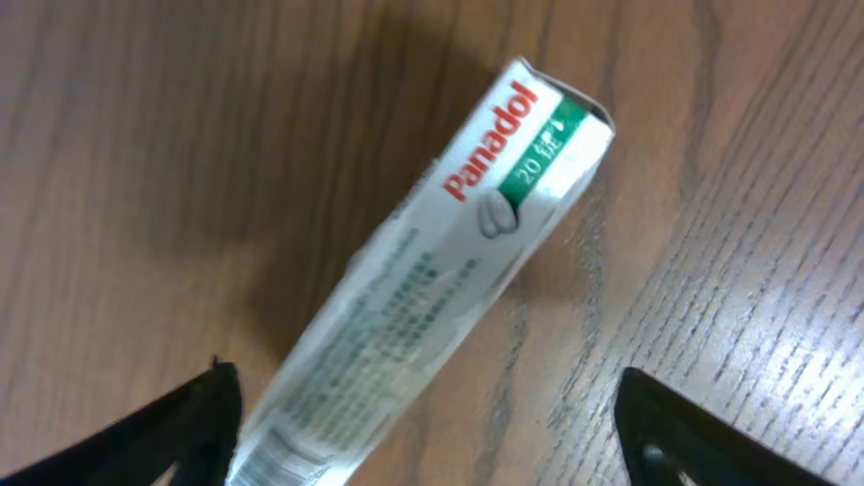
In the gripper frame, the vertical correction needed to align with the white Panadol box located at [442, 257] is 3.5cm up.
Judging by eye, the white Panadol box located at [442, 257] is 8.1cm from the camera.
